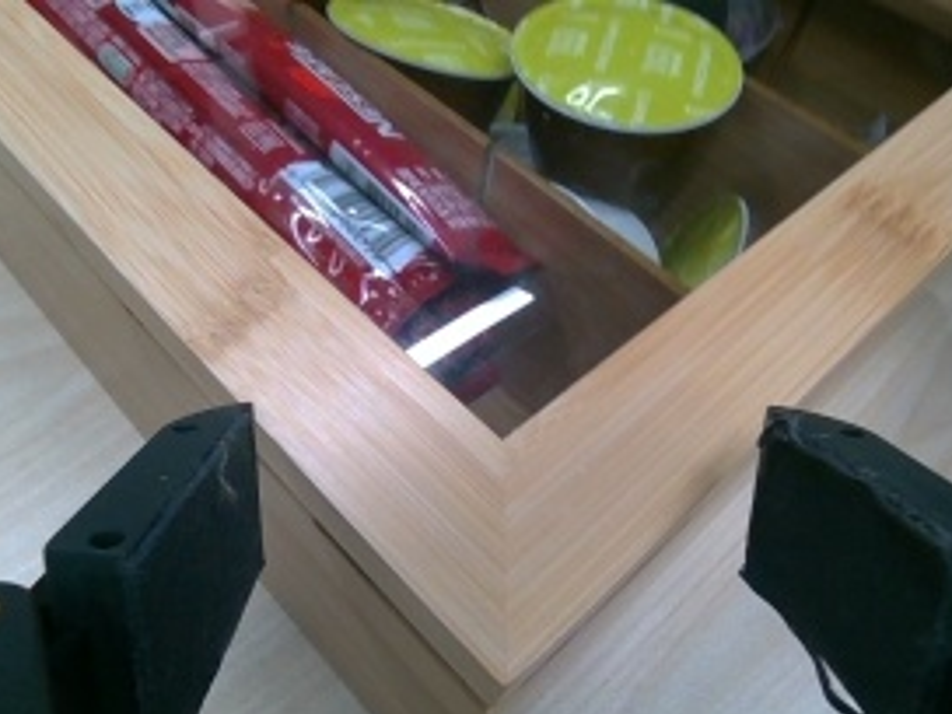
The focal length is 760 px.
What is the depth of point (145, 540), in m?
0.066
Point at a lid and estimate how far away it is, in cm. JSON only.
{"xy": [628, 61], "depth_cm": 17.0}
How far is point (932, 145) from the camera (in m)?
0.151
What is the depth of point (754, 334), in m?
0.119
